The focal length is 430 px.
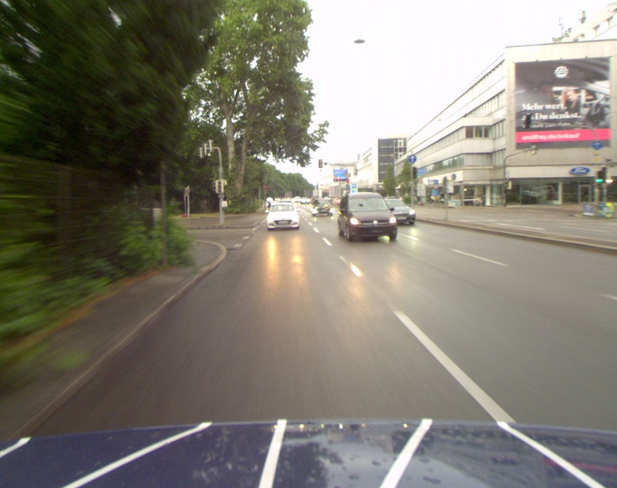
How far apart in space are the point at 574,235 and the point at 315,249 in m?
9.90

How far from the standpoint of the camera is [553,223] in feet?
77.5

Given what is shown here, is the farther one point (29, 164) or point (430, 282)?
point (430, 282)

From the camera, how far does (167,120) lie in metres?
6.61

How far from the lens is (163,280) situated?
8.66m

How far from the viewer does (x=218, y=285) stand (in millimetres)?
8832

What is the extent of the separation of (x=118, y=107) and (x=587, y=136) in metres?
56.4

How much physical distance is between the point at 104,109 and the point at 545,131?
54443 millimetres

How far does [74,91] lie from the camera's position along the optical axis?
4501mm

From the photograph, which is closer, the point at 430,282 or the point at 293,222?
the point at 430,282

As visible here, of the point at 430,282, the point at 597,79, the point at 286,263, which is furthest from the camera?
the point at 597,79

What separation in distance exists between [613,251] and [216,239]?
583 inches

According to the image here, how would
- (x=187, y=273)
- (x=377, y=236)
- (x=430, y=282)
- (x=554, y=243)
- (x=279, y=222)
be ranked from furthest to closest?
(x=279, y=222) → (x=377, y=236) → (x=554, y=243) → (x=187, y=273) → (x=430, y=282)

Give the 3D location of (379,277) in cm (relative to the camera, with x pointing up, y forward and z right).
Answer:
(-67, 911, 143)

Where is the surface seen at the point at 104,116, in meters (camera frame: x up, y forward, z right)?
(1.71, 5.50, -2.78)

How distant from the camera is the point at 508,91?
4995cm

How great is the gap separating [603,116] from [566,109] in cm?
394

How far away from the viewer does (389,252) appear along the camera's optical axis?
1298cm

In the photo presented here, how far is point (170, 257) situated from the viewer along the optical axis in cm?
997

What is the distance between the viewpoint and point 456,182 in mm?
55541

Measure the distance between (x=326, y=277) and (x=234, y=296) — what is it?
2.47 metres

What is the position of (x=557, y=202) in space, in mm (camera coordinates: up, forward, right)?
(5144, 52881, 29349)

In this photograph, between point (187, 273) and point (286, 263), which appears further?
point (286, 263)
